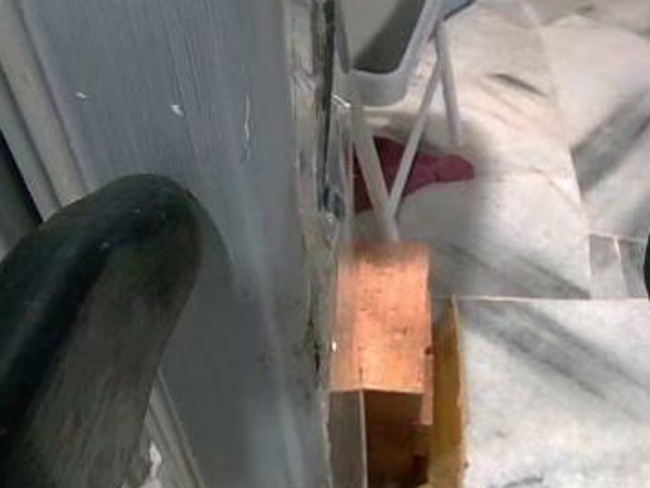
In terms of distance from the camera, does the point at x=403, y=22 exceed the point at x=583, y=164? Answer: No.
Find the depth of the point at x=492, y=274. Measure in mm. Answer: 1039 mm.
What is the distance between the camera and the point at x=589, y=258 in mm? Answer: 1054 mm.
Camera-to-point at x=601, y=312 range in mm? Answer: 989 mm.
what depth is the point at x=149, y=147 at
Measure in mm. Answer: 101 mm.
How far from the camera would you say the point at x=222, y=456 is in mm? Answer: 164 mm.
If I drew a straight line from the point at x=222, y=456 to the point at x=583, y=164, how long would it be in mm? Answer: 1142 mm.
